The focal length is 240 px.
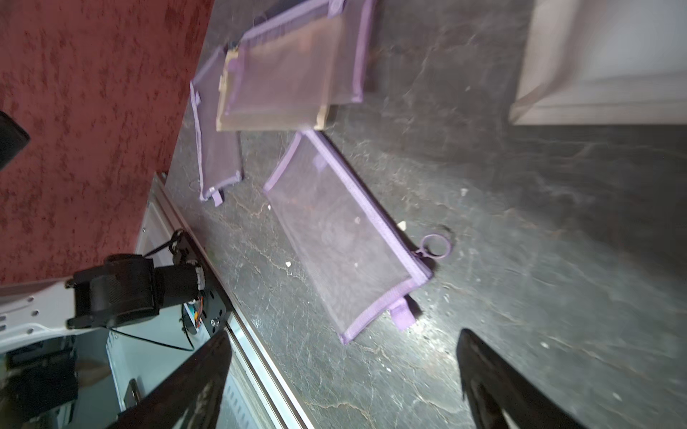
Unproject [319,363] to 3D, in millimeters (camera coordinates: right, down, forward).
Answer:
(-22, 165, 278)

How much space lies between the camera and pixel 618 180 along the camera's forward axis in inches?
5.88

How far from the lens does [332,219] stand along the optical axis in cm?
27.5

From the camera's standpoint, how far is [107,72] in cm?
44.4

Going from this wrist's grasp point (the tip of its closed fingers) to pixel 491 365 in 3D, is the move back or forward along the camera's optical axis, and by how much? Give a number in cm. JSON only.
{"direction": "back", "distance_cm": 1.9}

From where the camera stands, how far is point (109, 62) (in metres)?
0.440

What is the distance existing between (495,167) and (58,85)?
663 mm

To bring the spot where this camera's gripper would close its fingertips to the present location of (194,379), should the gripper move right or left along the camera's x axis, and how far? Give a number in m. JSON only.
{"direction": "left", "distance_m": 0.045}

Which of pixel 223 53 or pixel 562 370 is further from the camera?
pixel 223 53

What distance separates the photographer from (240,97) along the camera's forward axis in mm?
344

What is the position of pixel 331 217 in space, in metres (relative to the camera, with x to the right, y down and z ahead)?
(-0.009, 0.007, 0.276)

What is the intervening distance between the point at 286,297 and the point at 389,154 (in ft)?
0.688

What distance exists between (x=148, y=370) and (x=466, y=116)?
2.553ft

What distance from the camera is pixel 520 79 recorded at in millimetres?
178

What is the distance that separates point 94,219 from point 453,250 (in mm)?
735

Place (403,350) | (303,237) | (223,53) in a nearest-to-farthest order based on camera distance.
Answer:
(403,350), (303,237), (223,53)

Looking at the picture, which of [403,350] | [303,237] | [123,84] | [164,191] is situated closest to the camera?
[403,350]

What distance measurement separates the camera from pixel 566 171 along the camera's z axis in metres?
0.163

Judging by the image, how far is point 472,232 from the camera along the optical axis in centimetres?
19.4

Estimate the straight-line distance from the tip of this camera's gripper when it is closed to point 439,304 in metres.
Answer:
0.143

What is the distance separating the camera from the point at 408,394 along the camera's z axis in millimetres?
220

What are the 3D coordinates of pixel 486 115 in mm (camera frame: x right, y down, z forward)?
(117, -70, 191)

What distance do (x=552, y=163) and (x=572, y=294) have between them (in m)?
0.083

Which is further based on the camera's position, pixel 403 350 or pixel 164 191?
pixel 164 191

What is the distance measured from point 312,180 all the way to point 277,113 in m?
0.090

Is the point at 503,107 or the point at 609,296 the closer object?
the point at 609,296

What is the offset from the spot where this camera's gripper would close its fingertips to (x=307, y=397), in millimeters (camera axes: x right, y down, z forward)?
(-38, 157, 191)
